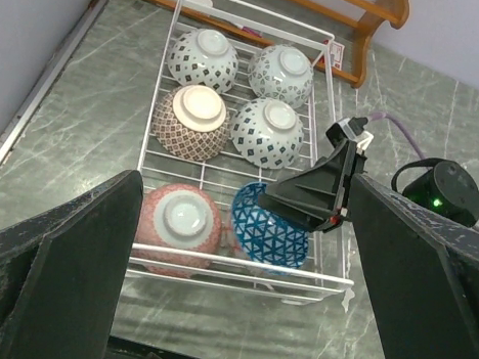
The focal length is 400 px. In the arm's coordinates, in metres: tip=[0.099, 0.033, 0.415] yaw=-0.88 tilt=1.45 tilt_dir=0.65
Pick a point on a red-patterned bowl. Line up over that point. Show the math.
Red-patterned bowl: at (180, 217)
Where the gripper would land: (131, 321)
Error right in the image ≈ 0.028 m
Error up in the image ≈ 0.099 m
Image right, in the arm's axes = (cos(yaw), sin(yaw)) = (cos(-0.88), sin(-0.88)) = (0.637, -0.771)
Image up, in the arm's axes = (-sin(yaw), cos(yaw)) = (0.771, 0.637)
Move = error right × image right + error up × image up = 0.028 × (0.637, -0.771) + 0.099 × (0.771, 0.637) = (0.094, 0.041) m
Goal = tip + move = (0.099, 0.033) + (0.094, 0.041) = (0.193, 0.074) m
Length of the move = √(0.094² + 0.041²) = 0.103 m
Lined up before moving (within 0.02 m)? 0.103 ≥ 0.02, so no
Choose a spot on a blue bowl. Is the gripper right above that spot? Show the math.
Blue bowl: at (271, 240)
Where the gripper would land: (131, 321)
Error right in the image ≈ 0.132 m
Error up in the image ≈ 0.078 m
Image right, in the arm's axes = (cos(yaw), sin(yaw)) = (cos(-0.88), sin(-0.88)) = (0.637, -0.771)
Image up, in the arm's axes = (-sin(yaw), cos(yaw)) = (0.771, 0.637)
Move = error right × image right + error up × image up = 0.132 × (0.637, -0.771) + 0.078 × (0.771, 0.637) = (0.144, -0.052) m
Goal = tip + move = (0.099, 0.033) + (0.144, -0.052) = (0.243, -0.019) m
Length of the move = √(0.144² + (-0.052)²) = 0.153 m
Lined up (within 0.02 m)? 0.153 ≥ 0.02, so no
